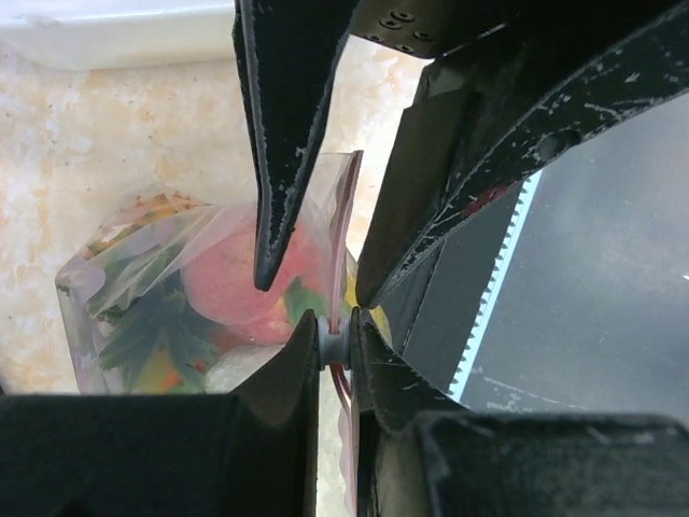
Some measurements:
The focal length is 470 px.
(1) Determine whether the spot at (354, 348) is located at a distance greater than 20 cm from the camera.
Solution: Nope
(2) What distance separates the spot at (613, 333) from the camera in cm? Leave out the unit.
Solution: 44.9
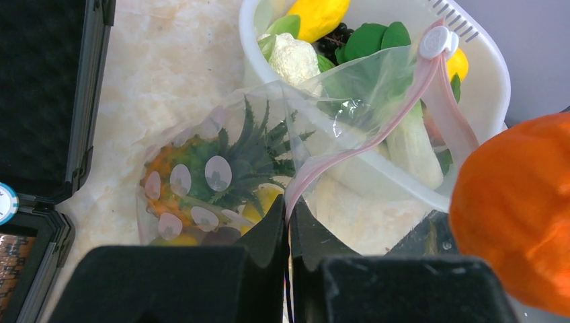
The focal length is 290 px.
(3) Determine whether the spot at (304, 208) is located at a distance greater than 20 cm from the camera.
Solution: Nope
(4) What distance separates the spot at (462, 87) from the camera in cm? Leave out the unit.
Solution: 44.7
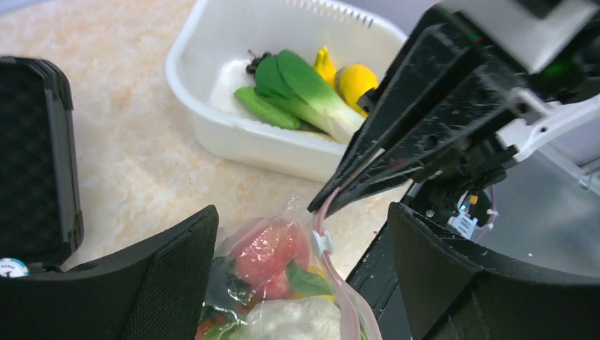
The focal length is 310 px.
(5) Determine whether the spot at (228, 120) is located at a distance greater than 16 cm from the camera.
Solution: Yep
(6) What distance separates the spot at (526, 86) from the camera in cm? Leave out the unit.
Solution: 14.7
